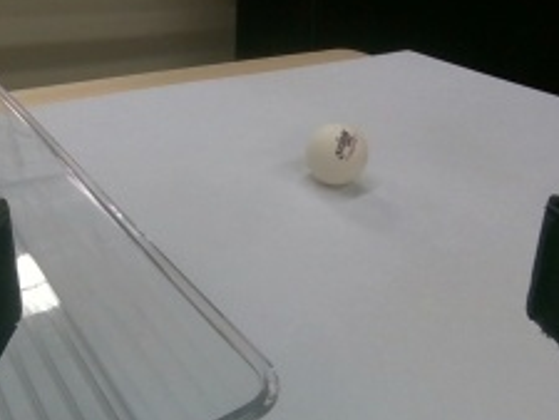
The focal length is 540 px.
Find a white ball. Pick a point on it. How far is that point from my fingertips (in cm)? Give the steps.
Where the fingertips would meet: at (264, 220), depth ≈ 11.4 cm
White ball: at (336, 150), depth ≈ 32.9 cm
Ahead = object depth - fingertip depth = 32.9 - 11.4 = 21.5 cm
Right of the fingertips ≈ 6.2 cm
Down from the fingertips ≈ -2.8 cm
Total distance = sqrt(ahead^2 + right^2 + down^2) = sqrt(21.5^2 + 6.2^2 + (-2.8)^2) = 22.6 cm
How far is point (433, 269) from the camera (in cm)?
28.1
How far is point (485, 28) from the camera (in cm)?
105.2
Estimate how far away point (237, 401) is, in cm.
12.9
